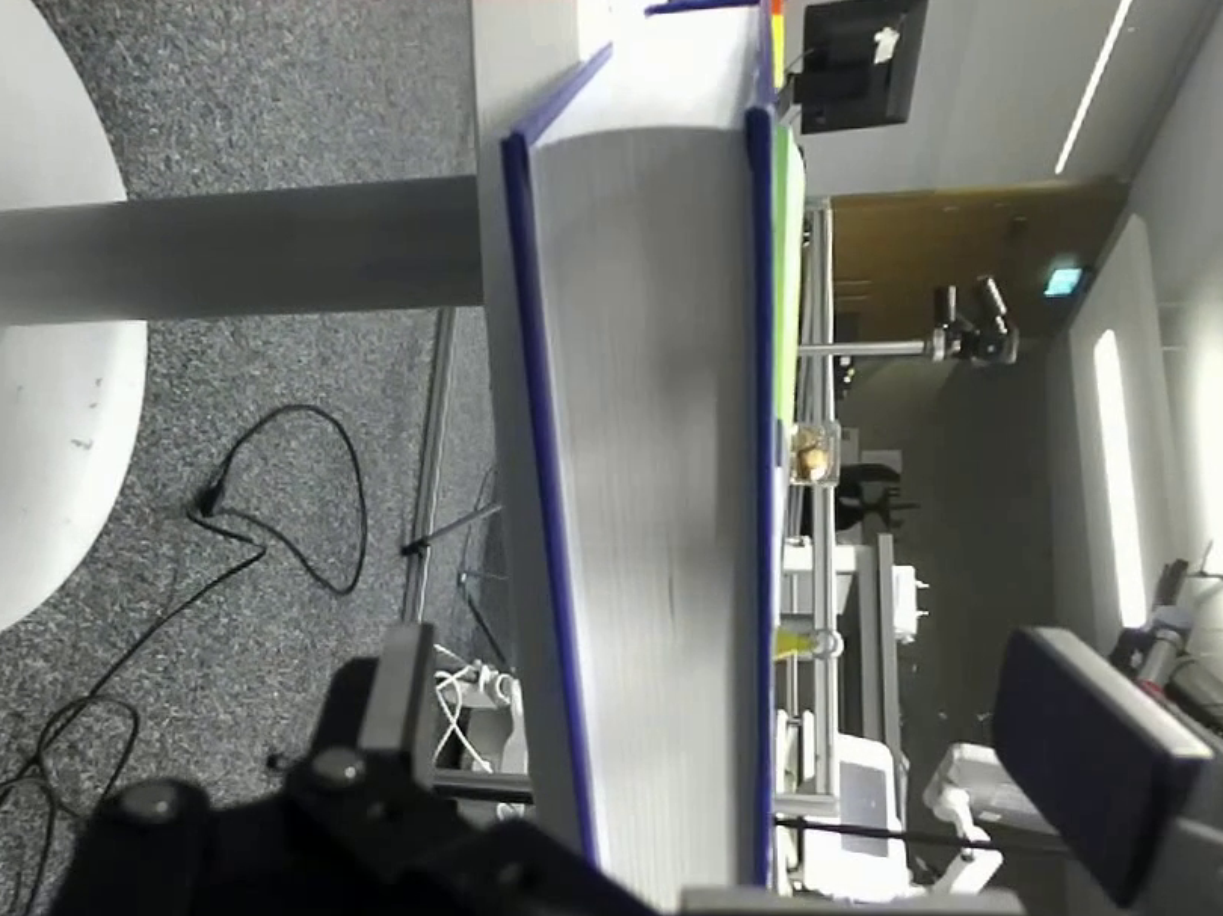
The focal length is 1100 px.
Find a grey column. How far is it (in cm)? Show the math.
Pixel: (360, 245)
Opposite edges: (202, 196), (211, 315)
Size in the image = sqrt((211 - 202)^2 + (315 - 196)^2) = 119 px
True size ≈ 8.4 cm
Distance from the camera = focal length * true size / size in the image = 1100 * 8.4 / 119 = 77.6 cm
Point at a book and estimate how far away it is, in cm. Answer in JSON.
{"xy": [654, 184], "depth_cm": 14.3}
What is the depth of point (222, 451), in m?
1.357
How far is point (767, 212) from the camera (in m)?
0.140
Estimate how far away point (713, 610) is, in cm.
17.2
